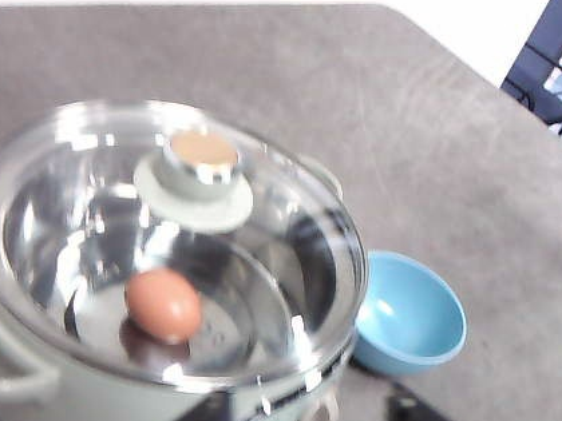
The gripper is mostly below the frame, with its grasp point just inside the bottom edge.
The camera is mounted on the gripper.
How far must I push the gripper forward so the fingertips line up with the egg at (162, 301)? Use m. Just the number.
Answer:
0.281
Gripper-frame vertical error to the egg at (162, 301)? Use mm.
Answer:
down 91
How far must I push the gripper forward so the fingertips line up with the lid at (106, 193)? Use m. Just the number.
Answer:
0.321
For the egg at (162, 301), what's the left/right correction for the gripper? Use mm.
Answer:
left 105
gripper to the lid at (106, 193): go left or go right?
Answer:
left
